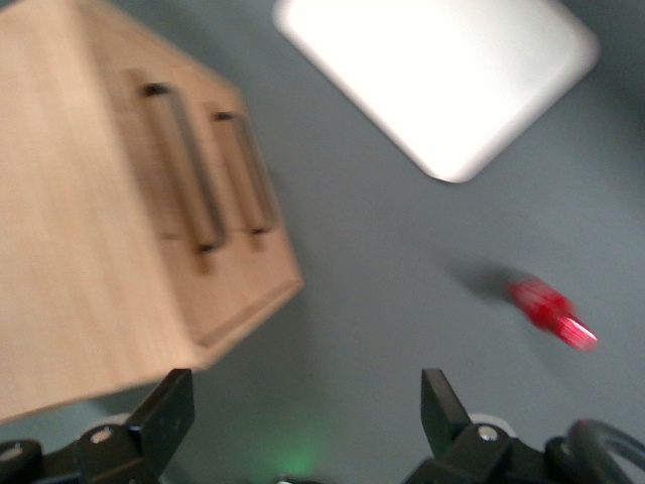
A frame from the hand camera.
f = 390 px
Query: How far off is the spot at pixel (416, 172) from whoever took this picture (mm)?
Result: It's roughly 591 mm from the lens.
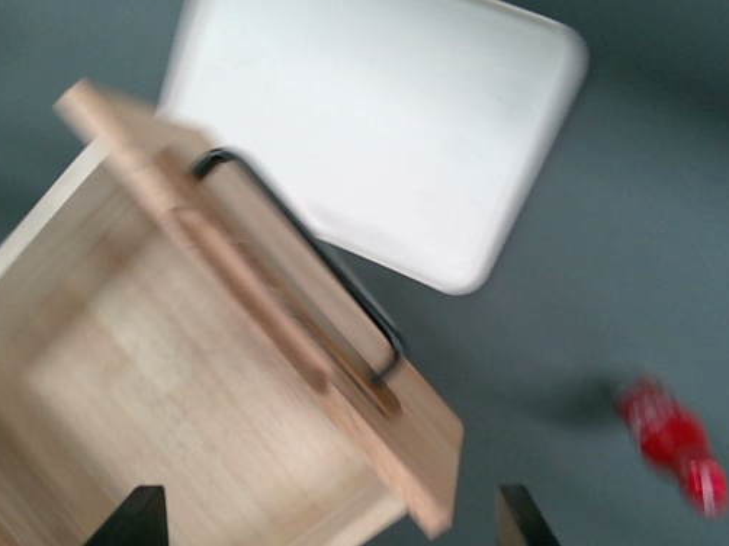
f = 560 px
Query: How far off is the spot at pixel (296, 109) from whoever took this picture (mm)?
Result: It's roughly 585 mm from the lens.
